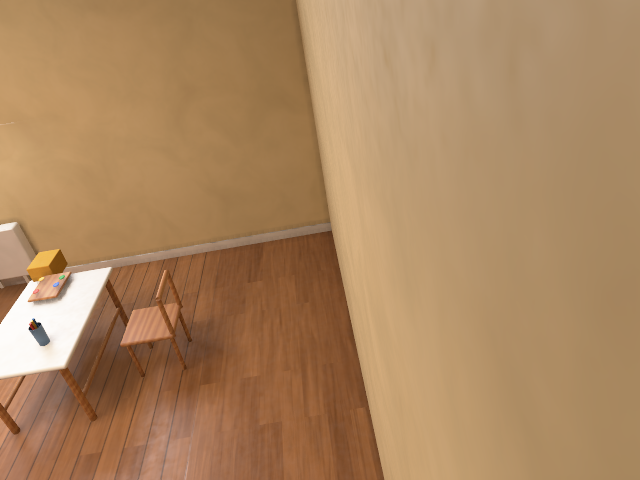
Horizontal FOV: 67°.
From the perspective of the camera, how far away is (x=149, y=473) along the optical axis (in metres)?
2.590

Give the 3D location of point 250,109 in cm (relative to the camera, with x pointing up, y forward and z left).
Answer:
(101.5, 376.7, 54.0)

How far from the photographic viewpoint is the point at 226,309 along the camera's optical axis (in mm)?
3659

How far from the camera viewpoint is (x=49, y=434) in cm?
290.8

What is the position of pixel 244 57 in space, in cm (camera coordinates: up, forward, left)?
(134.1, 356.1, 55.5)

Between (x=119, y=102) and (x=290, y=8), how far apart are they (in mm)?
1453

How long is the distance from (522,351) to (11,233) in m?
4.583

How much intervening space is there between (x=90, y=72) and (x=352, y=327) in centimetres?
262.6

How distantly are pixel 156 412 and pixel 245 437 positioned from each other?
2.050ft

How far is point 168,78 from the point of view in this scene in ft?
11.785

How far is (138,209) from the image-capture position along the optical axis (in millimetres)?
4135

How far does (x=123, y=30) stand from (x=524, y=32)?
12.349 ft

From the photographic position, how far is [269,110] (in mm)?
3784

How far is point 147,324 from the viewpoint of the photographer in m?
3.122

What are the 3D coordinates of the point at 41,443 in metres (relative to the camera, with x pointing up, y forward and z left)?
(-1.202, 2.861, 1.644)

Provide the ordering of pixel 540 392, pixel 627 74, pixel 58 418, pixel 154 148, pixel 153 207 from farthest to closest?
1. pixel 153 207
2. pixel 154 148
3. pixel 58 418
4. pixel 540 392
5. pixel 627 74

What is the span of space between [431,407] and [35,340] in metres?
2.907

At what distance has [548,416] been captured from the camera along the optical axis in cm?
26.1

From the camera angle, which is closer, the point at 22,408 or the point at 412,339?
the point at 412,339

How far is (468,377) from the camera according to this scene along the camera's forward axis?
416 millimetres

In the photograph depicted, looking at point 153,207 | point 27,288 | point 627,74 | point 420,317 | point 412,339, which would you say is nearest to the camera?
point 627,74

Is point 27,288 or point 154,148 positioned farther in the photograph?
point 154,148

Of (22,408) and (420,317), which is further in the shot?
(22,408)
